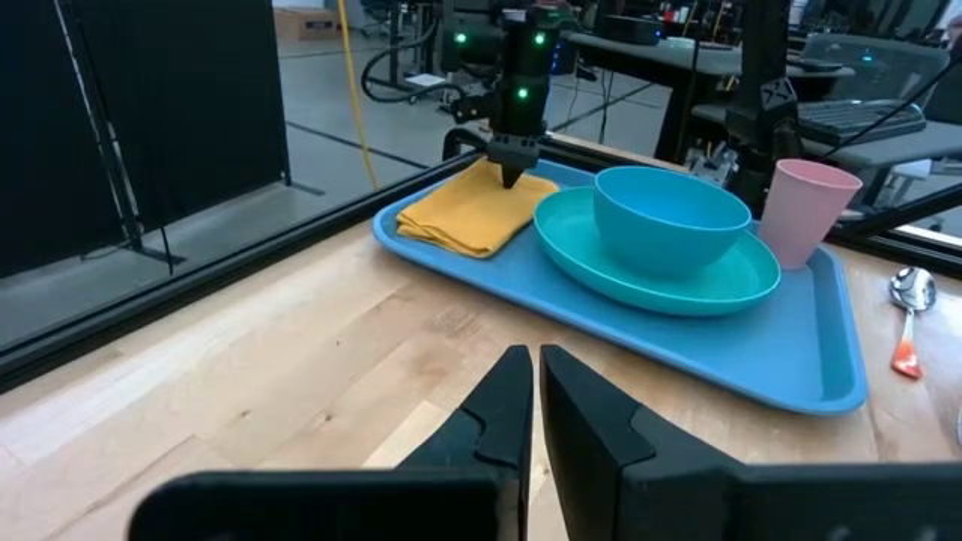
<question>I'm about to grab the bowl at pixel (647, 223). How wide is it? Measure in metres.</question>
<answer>~0.123 m</answer>
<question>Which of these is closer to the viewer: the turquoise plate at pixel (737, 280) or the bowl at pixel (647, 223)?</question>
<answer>the bowl</answer>
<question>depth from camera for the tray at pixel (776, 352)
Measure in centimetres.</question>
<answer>~40.8 cm</answer>
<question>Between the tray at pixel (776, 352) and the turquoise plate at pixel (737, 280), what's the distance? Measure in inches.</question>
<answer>~3.8 in</answer>
